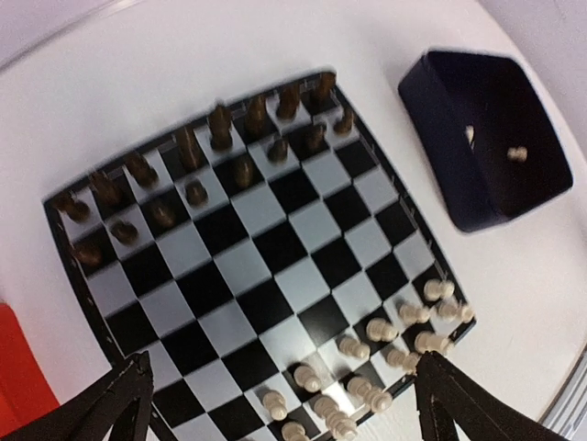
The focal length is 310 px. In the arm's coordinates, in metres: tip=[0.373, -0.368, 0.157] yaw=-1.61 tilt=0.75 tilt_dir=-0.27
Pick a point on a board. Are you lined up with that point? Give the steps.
Board: at (243, 293)
Where the gripper would land, going straight down: (248, 338)
Offset right in the image ≈ -0.004 m
Offset up in the image ≈ 0.032 m
Image right, in the arm's axes = (cos(yaw), sin(yaw)) = (cos(-1.61), sin(-1.61)) = (-0.039, -0.999)
Image up, in the arm's axes = (-sin(yaw), cos(yaw)) = (0.999, -0.039)
Move = offset right × image right + offset up × image up = -0.004 × (-0.039, -0.999) + 0.032 × (0.999, -0.039) = (0.032, 0.003) m
Target = tip + move = (0.373, -0.368) + (0.032, 0.003) = (0.405, -0.365) m
Length of the move = √(0.032² + 0.003²) = 0.032 m
Lined up (within 0.02 m)? 0.032 ≥ 0.02, so no
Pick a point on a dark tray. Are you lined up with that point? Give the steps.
Dark tray: at (481, 106)
Where the gripper would land, going straight down: (248, 338)
Offset right in the image ≈ 0.280 m
Offset up in the image ≈ 0.250 m
Image right, in the arm's axes = (cos(yaw), sin(yaw)) = (cos(-1.61), sin(-1.61)) = (-0.039, -0.999)
Image up, in the arm's axes = (-sin(yaw), cos(yaw)) = (0.999, -0.039)
Move = offset right × image right + offset up × image up = 0.280 × (-0.039, -0.999) + 0.250 × (0.999, -0.039) = (0.239, -0.289) m
Target = tip + move = (0.373, -0.368) + (0.239, -0.289) = (0.612, -0.657) m
Length of the move = √(0.239² + (-0.289)²) = 0.375 m
Lined up (within 0.02 m)? 0.375 ≥ 0.02, so no
